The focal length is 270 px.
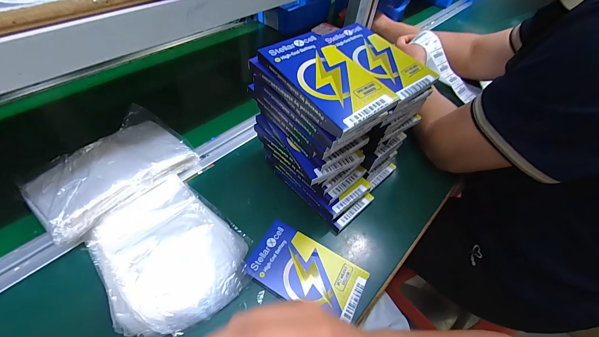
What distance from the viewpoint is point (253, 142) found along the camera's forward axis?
44.8 cm

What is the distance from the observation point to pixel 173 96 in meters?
0.765

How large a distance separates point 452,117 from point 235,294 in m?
0.372

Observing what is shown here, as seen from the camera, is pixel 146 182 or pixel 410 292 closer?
pixel 146 182

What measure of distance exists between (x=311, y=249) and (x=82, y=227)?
0.264 metres

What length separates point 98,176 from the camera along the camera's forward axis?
0.333 m

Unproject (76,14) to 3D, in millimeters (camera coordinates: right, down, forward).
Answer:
(-192, -133, 231)

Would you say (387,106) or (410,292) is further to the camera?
(410,292)

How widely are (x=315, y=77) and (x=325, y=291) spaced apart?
234mm

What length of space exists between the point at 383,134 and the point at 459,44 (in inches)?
19.03

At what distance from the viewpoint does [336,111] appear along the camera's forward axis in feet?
0.792

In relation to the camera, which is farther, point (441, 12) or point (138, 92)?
point (441, 12)

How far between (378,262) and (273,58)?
1.672ft

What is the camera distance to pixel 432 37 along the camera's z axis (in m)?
0.591

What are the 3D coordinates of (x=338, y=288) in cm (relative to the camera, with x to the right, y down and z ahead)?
(4.5, 13.8, 30.7)

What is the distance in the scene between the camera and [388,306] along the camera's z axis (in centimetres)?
43.8

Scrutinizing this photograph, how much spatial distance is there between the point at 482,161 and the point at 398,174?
21.2 centimetres

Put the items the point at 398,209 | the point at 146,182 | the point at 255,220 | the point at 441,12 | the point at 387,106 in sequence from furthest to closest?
the point at 441,12
the point at 398,209
the point at 255,220
the point at 146,182
the point at 387,106

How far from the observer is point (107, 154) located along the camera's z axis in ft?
1.179

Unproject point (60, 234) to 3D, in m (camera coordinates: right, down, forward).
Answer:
(-0.258, 0.072, 0.289)

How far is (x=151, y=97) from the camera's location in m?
0.728

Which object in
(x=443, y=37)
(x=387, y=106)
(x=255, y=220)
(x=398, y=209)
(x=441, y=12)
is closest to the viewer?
(x=387, y=106)

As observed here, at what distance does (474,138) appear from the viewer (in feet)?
1.133
